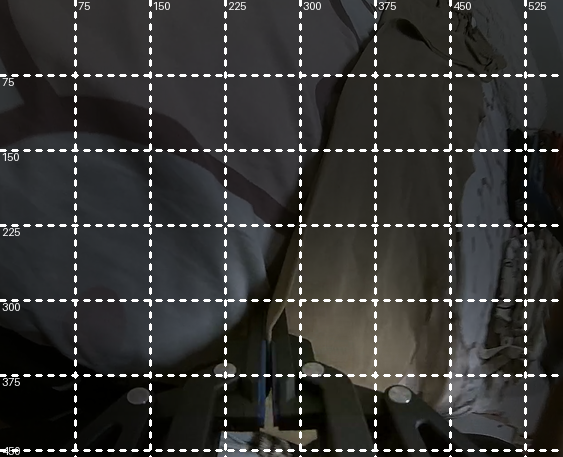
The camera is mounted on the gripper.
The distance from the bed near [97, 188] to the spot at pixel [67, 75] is 43mm.
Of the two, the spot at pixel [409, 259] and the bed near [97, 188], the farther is the spot at pixel [409, 259].
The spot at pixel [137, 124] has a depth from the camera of 77mm.
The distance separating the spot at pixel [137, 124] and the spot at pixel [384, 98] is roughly 174mm.
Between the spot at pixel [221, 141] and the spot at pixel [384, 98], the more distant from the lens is the spot at pixel [384, 98].
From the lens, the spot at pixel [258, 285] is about 114mm away.
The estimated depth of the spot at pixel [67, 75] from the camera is 60mm.
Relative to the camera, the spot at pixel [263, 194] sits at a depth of 116mm.
